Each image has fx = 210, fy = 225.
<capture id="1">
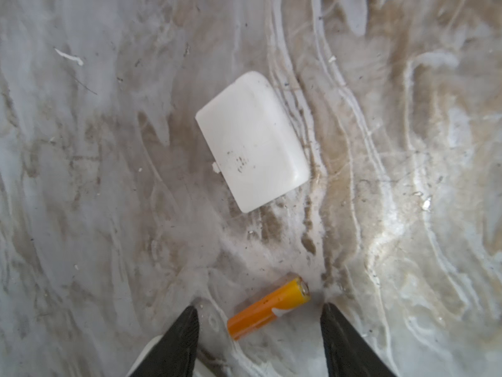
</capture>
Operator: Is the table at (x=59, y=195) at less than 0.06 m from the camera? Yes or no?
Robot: No.
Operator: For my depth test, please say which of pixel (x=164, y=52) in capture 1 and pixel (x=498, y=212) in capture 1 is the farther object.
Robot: The farther one is pixel (x=164, y=52) in capture 1.
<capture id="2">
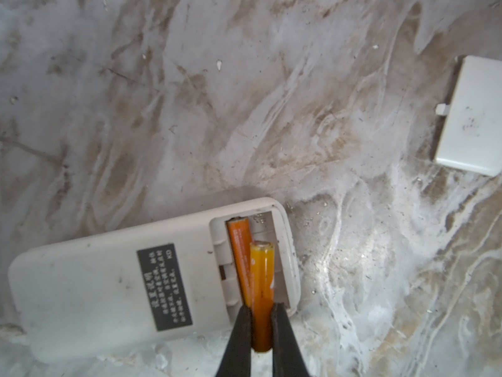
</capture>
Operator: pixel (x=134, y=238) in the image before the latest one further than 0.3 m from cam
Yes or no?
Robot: No.
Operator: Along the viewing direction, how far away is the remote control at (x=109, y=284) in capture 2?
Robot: 0.097 m or so.
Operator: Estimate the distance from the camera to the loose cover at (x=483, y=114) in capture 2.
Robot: Somewhere near 0.098 m.
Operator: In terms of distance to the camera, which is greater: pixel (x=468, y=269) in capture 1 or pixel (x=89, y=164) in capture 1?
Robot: I think pixel (x=89, y=164) in capture 1.
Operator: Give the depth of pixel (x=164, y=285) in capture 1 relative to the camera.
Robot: Depth: 0.117 m.
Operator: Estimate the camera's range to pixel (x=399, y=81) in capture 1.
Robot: The depth is 0.079 m.
